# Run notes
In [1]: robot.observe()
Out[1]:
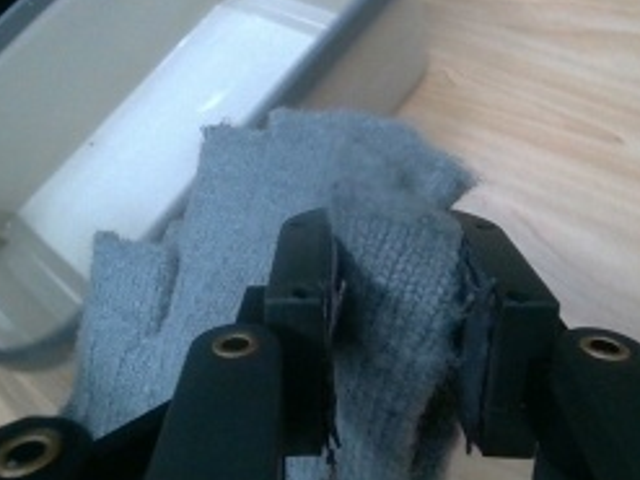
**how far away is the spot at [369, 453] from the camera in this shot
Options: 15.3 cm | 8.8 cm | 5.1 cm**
8.8 cm

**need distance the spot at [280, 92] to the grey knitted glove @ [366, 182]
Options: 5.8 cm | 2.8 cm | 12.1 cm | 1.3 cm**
12.1 cm

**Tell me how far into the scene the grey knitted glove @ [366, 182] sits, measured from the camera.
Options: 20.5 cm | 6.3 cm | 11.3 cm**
11.3 cm

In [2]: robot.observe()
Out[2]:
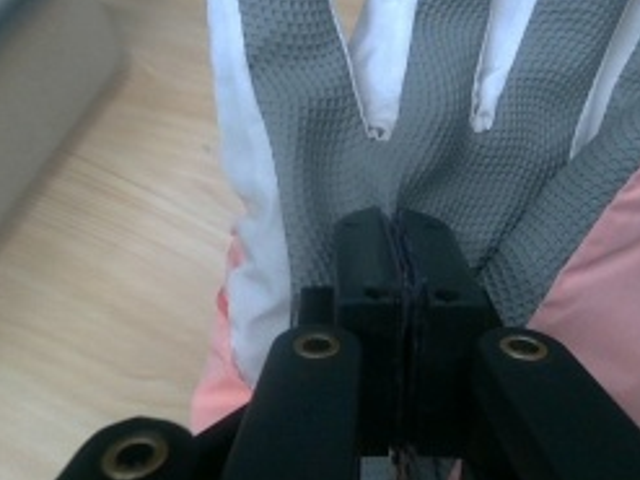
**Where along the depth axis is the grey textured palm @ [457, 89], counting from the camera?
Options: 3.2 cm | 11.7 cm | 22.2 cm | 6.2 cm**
11.7 cm

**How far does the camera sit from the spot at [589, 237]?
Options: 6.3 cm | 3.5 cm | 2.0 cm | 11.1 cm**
11.1 cm

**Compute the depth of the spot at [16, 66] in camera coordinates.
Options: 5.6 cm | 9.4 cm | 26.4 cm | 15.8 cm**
26.4 cm

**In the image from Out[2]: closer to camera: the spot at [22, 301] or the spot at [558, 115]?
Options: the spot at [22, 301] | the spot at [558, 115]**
the spot at [558, 115]

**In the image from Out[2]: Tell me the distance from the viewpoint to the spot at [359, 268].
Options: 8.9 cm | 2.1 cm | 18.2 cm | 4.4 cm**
8.9 cm

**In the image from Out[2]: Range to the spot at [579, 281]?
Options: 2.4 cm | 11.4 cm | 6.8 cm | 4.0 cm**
11.4 cm

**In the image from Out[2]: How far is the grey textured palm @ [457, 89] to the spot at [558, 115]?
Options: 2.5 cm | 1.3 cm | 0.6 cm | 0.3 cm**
2.5 cm

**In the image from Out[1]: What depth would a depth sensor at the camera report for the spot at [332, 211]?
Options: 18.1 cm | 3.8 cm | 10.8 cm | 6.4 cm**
10.8 cm

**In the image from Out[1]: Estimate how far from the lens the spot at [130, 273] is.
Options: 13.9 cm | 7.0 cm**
13.9 cm

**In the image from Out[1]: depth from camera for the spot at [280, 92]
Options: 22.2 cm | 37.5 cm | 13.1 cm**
22.2 cm

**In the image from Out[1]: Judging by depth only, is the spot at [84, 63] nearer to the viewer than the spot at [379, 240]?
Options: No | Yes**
No

